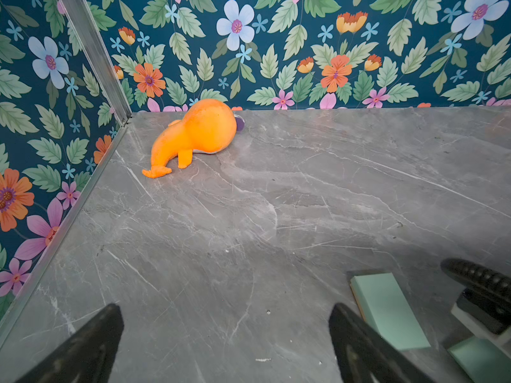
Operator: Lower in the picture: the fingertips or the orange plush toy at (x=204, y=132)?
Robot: The fingertips.
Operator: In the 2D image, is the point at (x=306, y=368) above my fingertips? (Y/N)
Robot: N.
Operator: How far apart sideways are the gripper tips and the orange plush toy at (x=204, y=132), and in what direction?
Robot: 5.1 cm left.
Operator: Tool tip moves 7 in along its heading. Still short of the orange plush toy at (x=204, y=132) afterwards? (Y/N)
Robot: Y.
